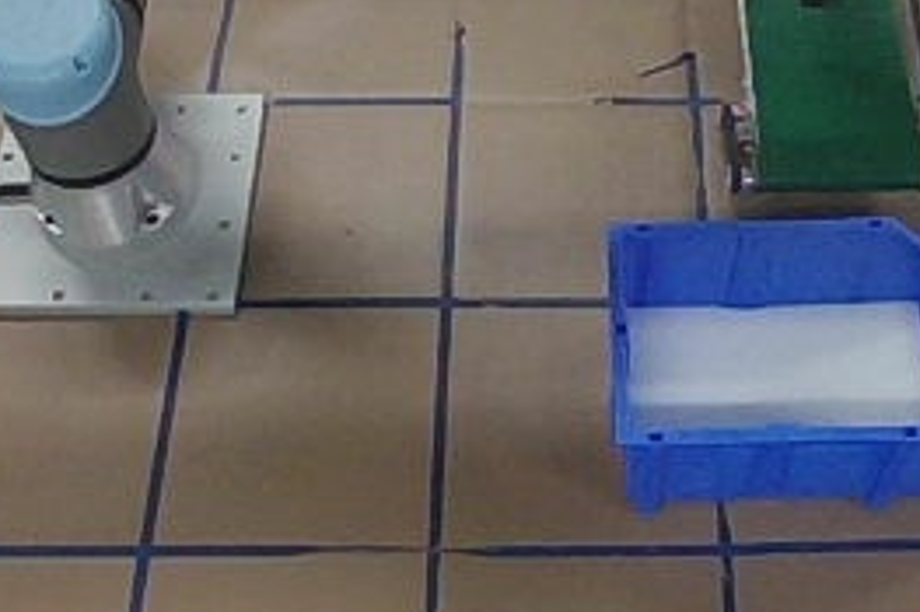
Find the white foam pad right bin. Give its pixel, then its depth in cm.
(694, 365), 111.4 cm
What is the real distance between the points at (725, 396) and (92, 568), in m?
0.543
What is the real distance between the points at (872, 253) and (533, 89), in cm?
41.1
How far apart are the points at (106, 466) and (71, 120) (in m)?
0.291
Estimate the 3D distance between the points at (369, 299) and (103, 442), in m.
0.263
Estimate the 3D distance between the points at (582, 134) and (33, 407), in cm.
57.0
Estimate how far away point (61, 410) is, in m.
1.127
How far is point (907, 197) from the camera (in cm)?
122.4
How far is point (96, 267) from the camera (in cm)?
118.8
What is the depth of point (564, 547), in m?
1.063
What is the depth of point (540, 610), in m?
1.037
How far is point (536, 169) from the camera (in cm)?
125.5
